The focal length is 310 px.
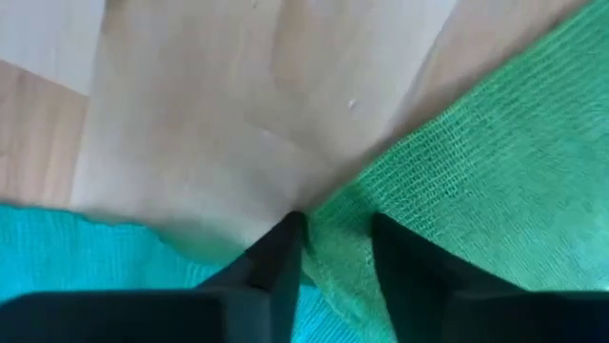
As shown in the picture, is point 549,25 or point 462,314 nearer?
point 462,314

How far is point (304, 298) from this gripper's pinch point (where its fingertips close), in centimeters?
3.4

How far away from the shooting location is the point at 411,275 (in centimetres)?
7.2

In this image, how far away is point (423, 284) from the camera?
6.7 centimetres

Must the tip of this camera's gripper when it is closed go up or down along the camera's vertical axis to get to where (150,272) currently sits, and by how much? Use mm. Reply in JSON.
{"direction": "down", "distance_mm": 19}

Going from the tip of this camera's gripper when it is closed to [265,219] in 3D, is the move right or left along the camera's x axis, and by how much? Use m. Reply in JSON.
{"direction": "left", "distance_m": 0.026}

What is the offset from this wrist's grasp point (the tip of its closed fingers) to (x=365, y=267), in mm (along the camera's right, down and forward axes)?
(10, 17, 5)

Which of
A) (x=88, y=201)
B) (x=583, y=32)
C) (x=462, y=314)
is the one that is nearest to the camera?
(x=462, y=314)

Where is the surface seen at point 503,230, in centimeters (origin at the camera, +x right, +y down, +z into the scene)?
(6.9, 2.0, 10.9)

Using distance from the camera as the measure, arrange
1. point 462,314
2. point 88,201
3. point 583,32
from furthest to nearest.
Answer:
point 88,201 → point 583,32 → point 462,314

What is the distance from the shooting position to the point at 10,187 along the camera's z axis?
0.104 metres

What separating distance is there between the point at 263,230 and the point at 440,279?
0.214 ft

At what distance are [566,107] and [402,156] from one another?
0.166ft

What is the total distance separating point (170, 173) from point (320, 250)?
58 mm

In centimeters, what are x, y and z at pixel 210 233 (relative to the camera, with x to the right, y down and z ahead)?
(-3.6, 2.2, 11.1)

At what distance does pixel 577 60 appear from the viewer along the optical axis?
0.087 metres

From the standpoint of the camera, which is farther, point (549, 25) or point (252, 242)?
point (252, 242)

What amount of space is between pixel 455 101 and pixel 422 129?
12 millimetres

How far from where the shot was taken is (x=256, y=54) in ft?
0.290

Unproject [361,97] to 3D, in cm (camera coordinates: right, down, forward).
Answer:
(1.5, -2.3, 9.3)

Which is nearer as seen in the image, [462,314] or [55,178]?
[462,314]

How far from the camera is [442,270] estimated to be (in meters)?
0.065

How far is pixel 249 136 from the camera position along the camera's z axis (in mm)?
98

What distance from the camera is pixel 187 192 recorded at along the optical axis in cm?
10.5

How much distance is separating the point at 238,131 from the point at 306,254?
0.165ft

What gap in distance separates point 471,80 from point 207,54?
0.078 meters

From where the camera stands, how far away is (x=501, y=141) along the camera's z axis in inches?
3.80
